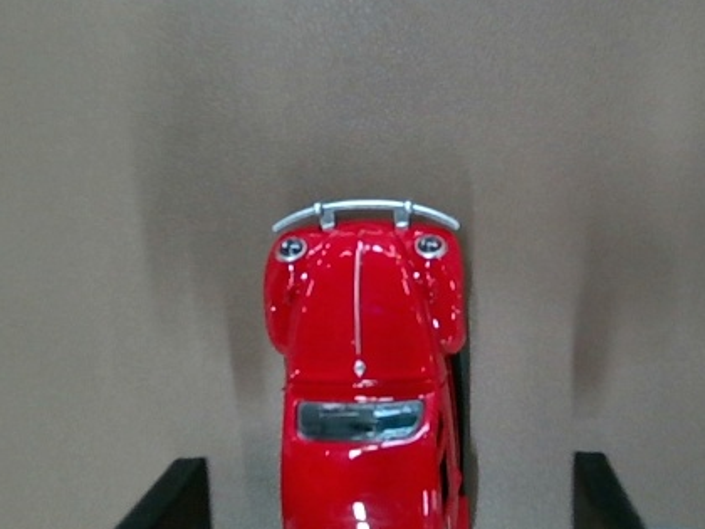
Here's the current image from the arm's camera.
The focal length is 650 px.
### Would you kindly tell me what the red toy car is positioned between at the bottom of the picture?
Two dark gripper fingers

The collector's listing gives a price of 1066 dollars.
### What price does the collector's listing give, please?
1066 dollars

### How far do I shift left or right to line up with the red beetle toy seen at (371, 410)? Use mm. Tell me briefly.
Something like 3mm to the left.

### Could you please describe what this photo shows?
A shiny red toy car with a silver front bumper and round headlights sits on a plain greyish-brown surface, seen from above. Its rear is cut off by the bottom edge of the photo. Two dark gripper fingers are visible at the lower left and lower right.

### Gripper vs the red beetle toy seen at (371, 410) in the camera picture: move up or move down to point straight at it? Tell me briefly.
Up in the wrist-cam view.

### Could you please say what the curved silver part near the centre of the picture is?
A car bumper

